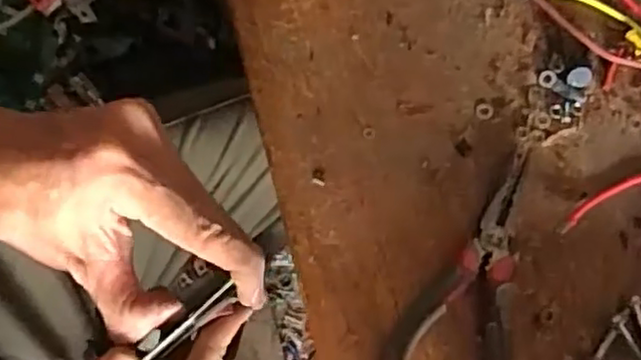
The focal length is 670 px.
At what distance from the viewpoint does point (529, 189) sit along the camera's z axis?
370mm

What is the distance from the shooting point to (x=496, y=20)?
0.410 m

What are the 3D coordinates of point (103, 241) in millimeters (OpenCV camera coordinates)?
(-91, 26, 278)

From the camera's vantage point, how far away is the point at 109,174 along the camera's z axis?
258 mm

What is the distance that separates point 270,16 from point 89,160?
0.594 feet

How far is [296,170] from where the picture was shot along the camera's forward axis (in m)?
0.370

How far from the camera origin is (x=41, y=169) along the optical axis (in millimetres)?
270

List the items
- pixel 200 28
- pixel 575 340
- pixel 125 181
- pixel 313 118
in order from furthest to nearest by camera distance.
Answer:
pixel 200 28, pixel 313 118, pixel 575 340, pixel 125 181

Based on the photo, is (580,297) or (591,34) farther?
(591,34)

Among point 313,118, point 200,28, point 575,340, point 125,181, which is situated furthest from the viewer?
point 200,28

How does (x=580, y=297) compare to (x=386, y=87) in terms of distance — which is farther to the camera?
(x=386, y=87)

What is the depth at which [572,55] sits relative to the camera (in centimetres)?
39.8

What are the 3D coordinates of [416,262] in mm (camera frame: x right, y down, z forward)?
(51, 44, 353)

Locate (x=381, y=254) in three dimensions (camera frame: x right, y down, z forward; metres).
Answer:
(0.032, 0.040, 0.355)

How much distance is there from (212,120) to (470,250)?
12.24 inches

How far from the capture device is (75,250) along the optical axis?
28.3 cm

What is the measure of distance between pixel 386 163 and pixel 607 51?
149 mm

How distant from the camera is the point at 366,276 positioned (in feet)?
1.147

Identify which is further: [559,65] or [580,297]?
[559,65]

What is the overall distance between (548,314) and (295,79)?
0.190 meters

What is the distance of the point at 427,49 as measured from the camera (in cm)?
39.9

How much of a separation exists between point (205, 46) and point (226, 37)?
0.026 metres

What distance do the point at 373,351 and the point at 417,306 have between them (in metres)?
0.032
